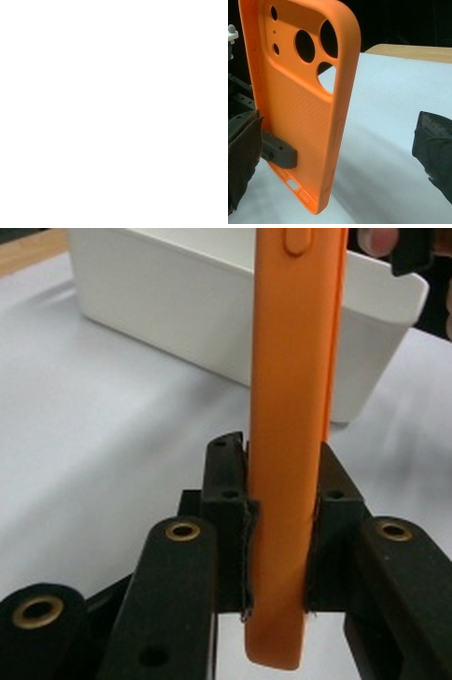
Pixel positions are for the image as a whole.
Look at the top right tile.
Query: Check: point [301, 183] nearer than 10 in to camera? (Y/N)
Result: Y
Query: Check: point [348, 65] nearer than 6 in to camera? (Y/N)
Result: Y
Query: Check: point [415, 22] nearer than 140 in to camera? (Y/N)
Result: Y
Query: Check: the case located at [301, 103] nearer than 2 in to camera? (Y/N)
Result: N
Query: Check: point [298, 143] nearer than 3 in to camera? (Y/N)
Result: N
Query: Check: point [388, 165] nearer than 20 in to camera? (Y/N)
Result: Y
